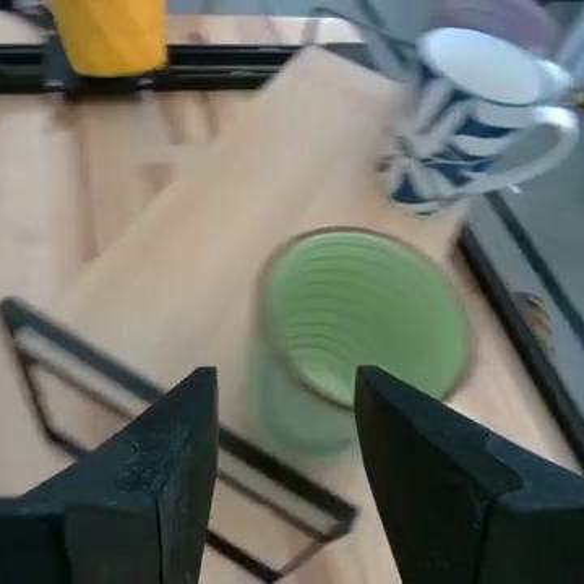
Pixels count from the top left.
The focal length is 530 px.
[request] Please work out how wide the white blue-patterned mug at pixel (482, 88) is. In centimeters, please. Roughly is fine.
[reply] 11 cm.
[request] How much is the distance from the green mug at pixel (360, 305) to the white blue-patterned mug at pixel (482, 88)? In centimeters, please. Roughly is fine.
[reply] 17 cm.
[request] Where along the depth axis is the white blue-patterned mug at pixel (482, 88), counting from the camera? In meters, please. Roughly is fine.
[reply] 0.31 m.
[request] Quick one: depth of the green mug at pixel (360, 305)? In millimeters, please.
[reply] 254 mm.
